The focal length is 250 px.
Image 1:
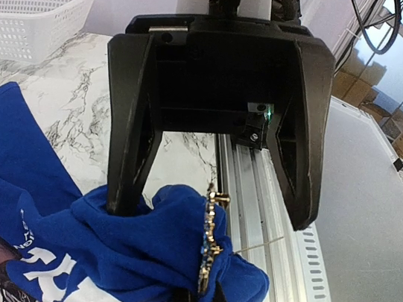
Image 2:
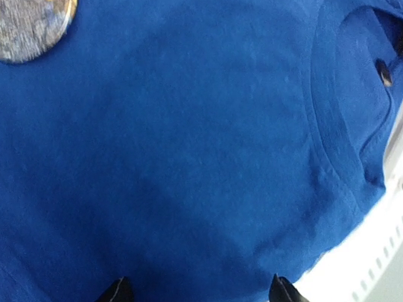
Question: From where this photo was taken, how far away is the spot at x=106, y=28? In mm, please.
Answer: 84 mm

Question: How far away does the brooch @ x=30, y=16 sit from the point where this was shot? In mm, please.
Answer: 73 mm

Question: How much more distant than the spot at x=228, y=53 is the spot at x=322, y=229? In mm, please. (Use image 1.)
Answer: 188 mm

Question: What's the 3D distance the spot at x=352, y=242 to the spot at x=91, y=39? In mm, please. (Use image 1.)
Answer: 601 mm

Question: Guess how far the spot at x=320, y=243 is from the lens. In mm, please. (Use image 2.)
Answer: 118 mm

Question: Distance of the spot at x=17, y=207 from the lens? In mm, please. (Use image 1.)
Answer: 187 mm

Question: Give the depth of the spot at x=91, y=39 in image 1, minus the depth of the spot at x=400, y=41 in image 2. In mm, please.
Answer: 321 mm

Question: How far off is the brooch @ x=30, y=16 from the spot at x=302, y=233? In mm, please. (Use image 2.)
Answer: 156 mm

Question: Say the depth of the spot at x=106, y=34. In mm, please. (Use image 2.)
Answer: 84 mm

